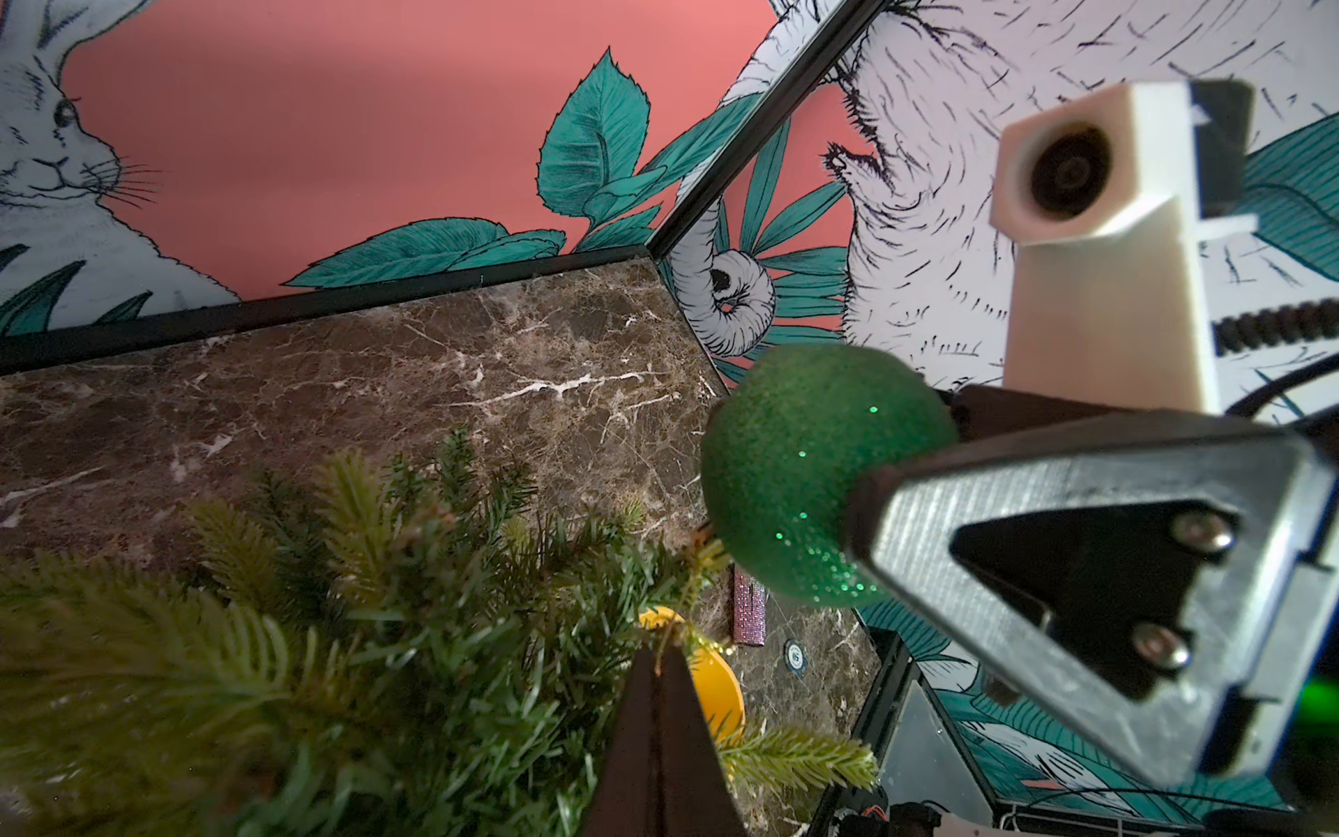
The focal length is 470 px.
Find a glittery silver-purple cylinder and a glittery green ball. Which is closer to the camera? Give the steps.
Glittery silver-purple cylinder: at (750, 637), depth ≈ 55.9 cm
Glittery green ball: at (830, 411), depth ≈ 8.9 cm
Depths: 8.9 < 55.9
Answer: glittery green ball
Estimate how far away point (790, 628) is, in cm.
63.8
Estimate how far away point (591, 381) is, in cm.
60.8
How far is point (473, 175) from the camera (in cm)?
47.0
